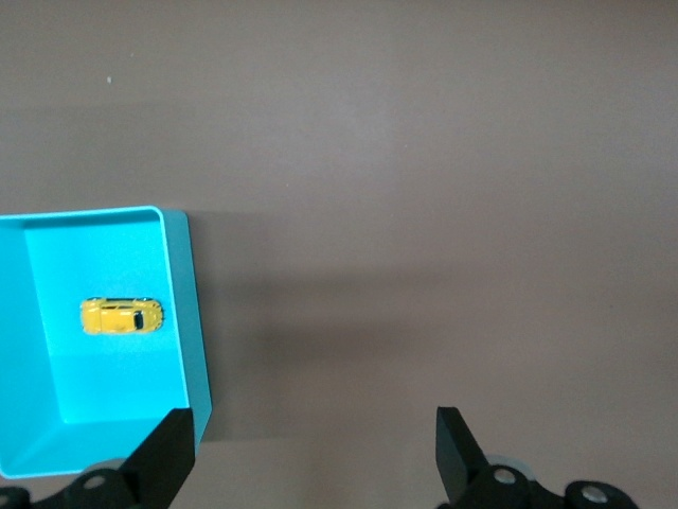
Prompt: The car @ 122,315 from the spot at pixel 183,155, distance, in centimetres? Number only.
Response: 23

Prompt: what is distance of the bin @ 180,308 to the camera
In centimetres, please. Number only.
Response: 49

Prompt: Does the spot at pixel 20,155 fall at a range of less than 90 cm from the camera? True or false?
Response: True

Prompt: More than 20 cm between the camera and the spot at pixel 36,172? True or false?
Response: True

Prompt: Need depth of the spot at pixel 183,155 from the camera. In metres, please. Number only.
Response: 0.55

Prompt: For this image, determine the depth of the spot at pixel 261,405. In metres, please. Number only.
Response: 0.61

